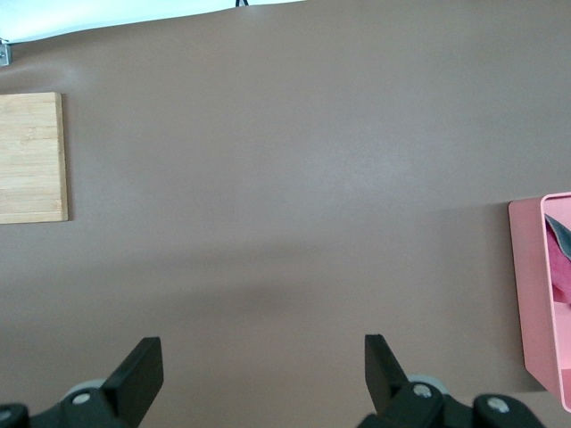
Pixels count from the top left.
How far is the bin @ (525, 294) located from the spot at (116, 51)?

Around 0.833 m, point to point.

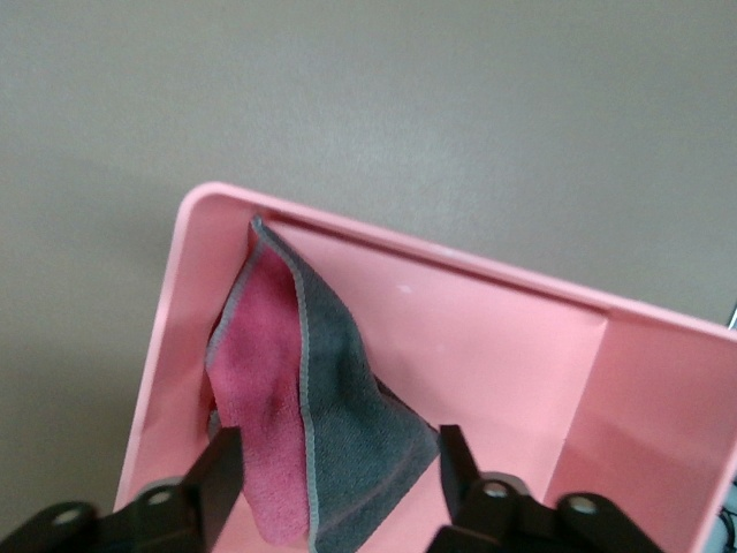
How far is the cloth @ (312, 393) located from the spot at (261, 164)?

Around 0.132 m, point to point.

